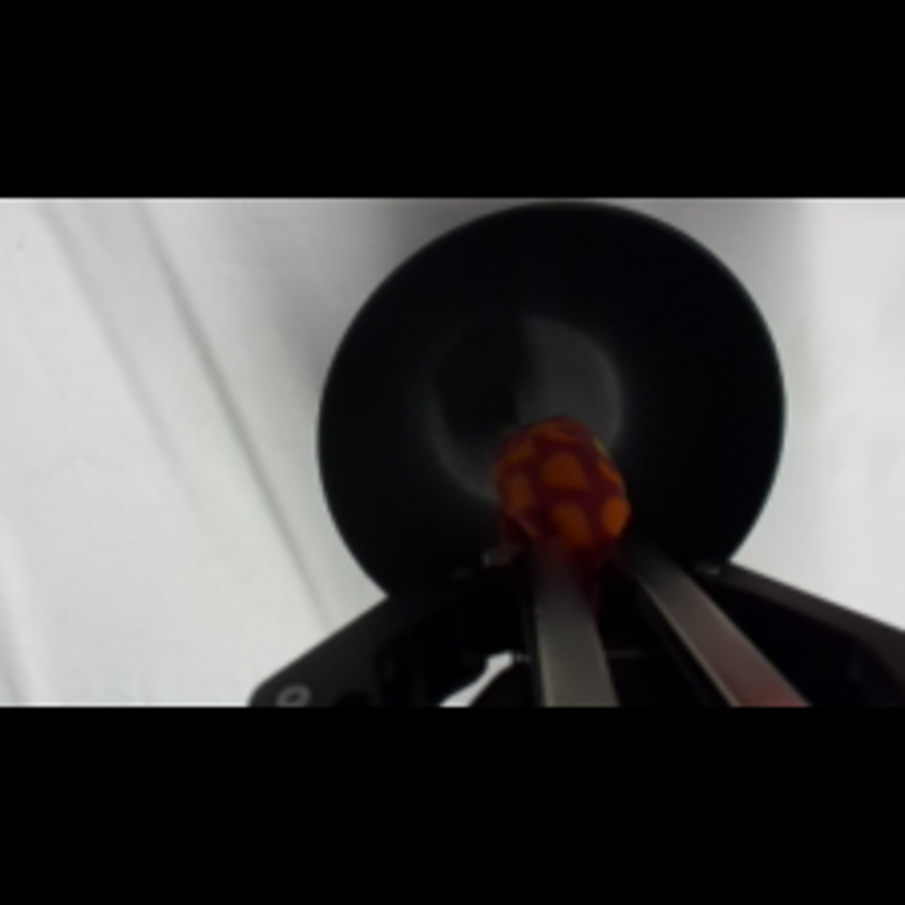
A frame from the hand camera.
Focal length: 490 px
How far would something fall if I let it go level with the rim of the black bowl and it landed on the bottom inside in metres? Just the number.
0.061
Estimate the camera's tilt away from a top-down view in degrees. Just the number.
16
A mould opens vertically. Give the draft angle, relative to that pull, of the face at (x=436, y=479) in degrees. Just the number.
56
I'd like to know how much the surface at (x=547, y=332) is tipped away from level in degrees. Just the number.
2
